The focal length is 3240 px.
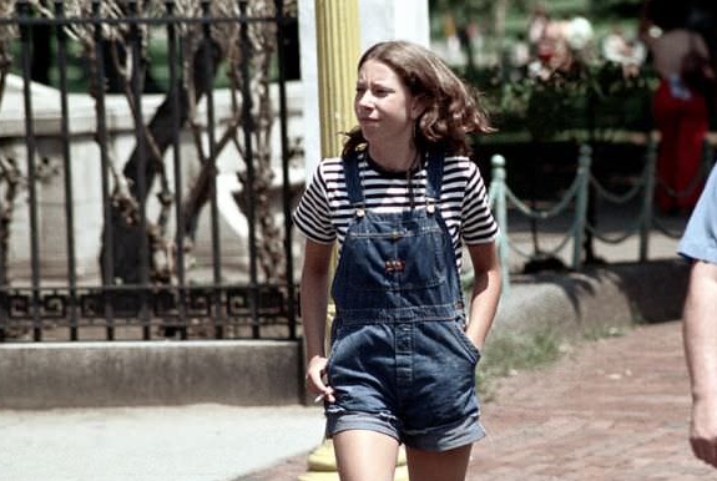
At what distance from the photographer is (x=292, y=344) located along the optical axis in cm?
1608

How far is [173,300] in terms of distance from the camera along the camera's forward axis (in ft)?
54.9

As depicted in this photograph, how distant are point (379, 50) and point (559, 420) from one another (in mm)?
6993

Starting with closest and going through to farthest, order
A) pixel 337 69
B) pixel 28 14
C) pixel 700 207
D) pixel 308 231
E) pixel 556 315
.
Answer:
pixel 700 207
pixel 308 231
pixel 337 69
pixel 28 14
pixel 556 315

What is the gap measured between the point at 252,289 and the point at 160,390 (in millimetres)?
719

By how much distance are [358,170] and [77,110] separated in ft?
45.9

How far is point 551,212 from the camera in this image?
2019cm

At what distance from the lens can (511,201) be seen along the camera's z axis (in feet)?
64.9

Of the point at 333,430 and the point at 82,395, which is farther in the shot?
the point at 82,395

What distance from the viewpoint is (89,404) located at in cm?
1631

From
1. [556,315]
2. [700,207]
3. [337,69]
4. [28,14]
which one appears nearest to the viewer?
[700,207]

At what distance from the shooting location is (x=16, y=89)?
81.8ft

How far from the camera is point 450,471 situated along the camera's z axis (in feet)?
27.9

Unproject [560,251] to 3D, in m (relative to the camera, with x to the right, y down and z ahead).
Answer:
(1.35, 0.07, 21.71)

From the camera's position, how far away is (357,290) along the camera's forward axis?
27.4 feet

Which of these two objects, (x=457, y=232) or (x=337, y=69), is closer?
(x=457, y=232)

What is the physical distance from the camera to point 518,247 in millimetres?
20844

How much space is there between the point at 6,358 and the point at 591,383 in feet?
10.3

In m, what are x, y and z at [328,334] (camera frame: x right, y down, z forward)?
(-0.10, 0.33, 11.33)

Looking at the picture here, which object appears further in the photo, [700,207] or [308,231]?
[308,231]

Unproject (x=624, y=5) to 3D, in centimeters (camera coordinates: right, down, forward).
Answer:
(575, -509, 7013)

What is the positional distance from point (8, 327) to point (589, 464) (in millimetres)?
4176

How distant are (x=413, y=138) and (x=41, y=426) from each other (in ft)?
24.3
